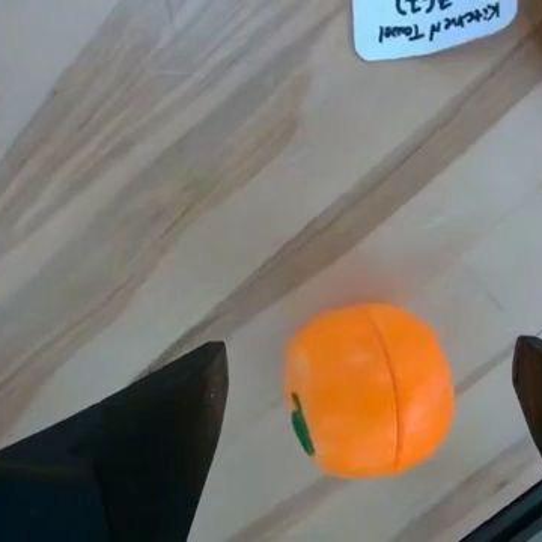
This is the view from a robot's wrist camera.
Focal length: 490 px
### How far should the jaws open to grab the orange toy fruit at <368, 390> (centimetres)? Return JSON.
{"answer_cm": 4.8}

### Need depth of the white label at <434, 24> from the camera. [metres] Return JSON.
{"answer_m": 0.149}

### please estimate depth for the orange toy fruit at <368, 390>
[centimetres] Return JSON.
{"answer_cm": 13.2}

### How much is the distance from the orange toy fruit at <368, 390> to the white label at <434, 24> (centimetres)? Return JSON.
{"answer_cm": 11.2}

